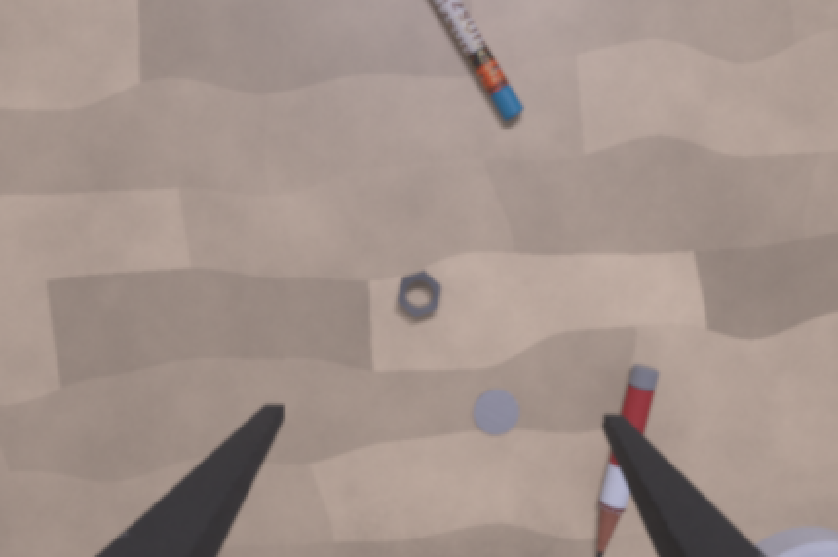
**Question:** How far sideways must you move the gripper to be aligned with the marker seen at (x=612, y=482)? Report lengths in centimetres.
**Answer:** 8.2 cm to the right.

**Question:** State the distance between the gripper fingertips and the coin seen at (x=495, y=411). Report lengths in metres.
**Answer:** 0.209 m.

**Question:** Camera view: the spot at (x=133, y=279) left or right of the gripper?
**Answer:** Left.

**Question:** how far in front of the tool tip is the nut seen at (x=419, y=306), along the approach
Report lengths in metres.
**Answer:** 0.190 m.

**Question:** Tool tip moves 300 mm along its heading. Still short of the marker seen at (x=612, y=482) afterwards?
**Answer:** No.

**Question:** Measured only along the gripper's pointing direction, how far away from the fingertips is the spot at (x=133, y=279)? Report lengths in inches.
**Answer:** 7.4 in.

